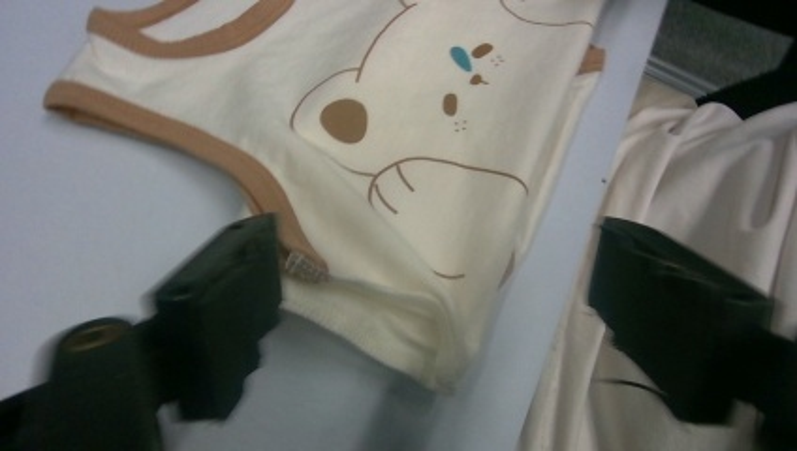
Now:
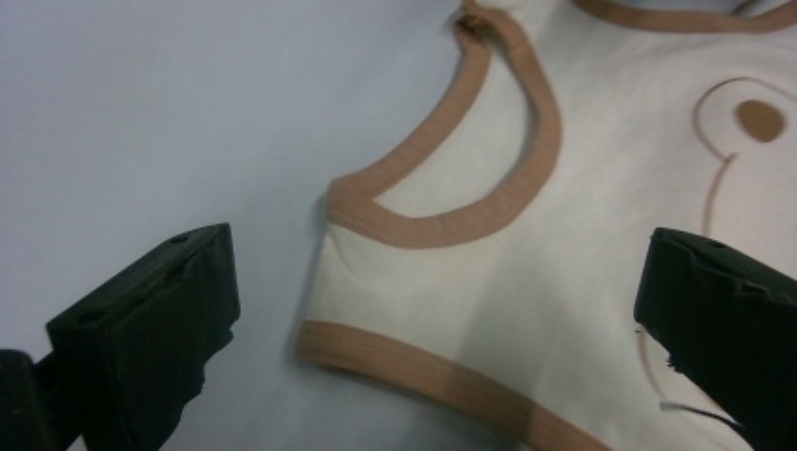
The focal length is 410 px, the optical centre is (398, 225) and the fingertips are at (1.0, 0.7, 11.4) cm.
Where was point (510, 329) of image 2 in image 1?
[212, 103]
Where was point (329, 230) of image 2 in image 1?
[91, 40]
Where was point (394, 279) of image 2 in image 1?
[136, 73]
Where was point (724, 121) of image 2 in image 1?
out of view
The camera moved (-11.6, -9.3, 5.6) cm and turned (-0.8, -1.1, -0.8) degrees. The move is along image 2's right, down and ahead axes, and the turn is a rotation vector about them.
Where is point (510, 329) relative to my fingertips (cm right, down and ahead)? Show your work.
Same point in image 1: (212, 103)
Lens distortion: small
With the camera's turn undone = (212, 103) rotated by (0.8, 1.1, 0.8) degrees = (222, 95)
Shift in x = 222 - 510 = -288 px
Pixels from centre = 222 - 398 = -176 px
Depth = (focal length * move right - pixels from centre * move ahead) / shift = (410 * (-11.6) - (-176) * 5.6) / (-288) = (-4756 - (-985.6)) / (-288) = -3770.4 / (-288) = 13.1 cm
Right of the camera = (x - centre x) * depth / focal length = (510 - 398) * 13.1 / 410 = 3.6 cm
Down from the camera = (y - centre y) * depth / focal length = (329 - 225) * 13.1 / 410 = 3.3 cm
From the fingertips = (right, down, depth) - fingertips = (3.6, 3.3, 13.1) - (1.0, 0.7, 11.4) = (2.6, 2.6, 1.7) cm
Would closing now pinch that exact spot? no
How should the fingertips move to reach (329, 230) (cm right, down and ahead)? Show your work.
Same point in image 1: (91, 40)
Lens distortion: small
With the camera's turn undone = (91, 40) rotated by (0.8, 1.1, 0.8) degrees = (104, 32)
Shift in x = 104 - 329 = -225 px
Pixels from centre = 104 - 398 = -294 px
Depth = (focal length * move right - pixels from centre * move ahead) / shift = (410 * (-11.6) - (-294) * 5.6) / (-225) = (-4756 - (-1646.4)) / (-225) = -3109.6 / (-225) = 13.8 cm
Right of the camera = (x - centre x) * depth / focal length = (329 - 398) * 13.8 / 410 = -2.3 cm
Down from the camera = (y - centre y) * depth / focal length = (230 - 225) * 13.8 / 410 = 0.2 cm
From the fingertips = (right, down, depth) - fingertips = (-2.3, 0.2, 13.8) - (1.0, 0.7, 11.4) = (-3.3, -0.5, 2.4) cm
Would closing now pinch that exact spot? no
